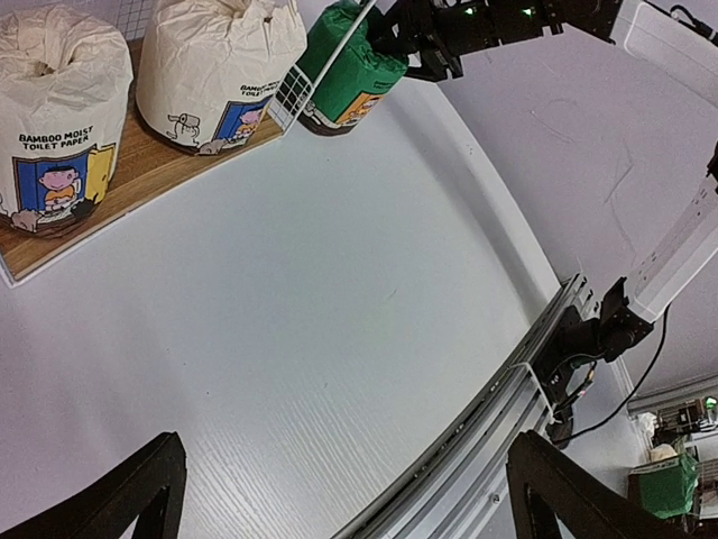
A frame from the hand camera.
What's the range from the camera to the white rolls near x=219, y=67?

23.2 cm

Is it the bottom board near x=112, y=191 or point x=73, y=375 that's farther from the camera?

the bottom board near x=112, y=191

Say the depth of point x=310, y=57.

36.5 cm

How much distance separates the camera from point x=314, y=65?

36.3 cm

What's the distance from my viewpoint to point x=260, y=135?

36.5 cm

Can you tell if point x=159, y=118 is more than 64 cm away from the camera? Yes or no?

no

